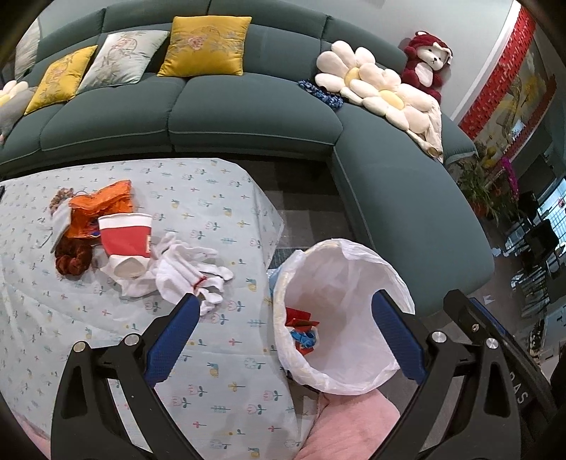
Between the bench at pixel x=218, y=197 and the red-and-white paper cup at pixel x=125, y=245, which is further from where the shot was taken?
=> the bench
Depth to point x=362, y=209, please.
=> 0.694 metres
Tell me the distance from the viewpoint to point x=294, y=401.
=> 0.283 metres
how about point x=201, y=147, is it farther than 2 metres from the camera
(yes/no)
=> no
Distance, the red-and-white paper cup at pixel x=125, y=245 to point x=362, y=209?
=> 0.664 metres
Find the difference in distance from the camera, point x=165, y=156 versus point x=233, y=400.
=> 0.586 metres
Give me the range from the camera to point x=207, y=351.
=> 0.245 metres
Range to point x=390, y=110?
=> 0.993 metres
